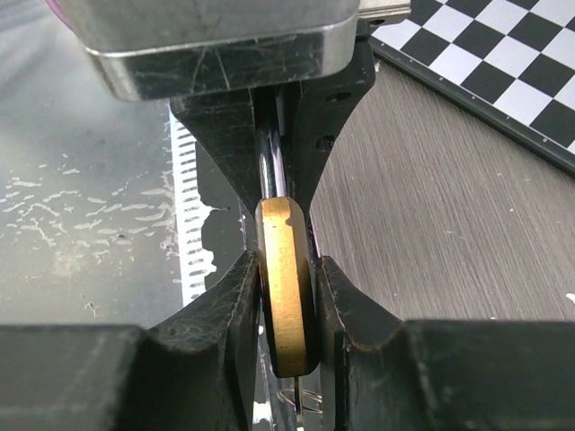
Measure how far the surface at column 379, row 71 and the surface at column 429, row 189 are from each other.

~141 mm

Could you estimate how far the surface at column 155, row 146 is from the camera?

~427 mm

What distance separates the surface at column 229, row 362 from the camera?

~77 mm

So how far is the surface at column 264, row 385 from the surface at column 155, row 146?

~271 mm

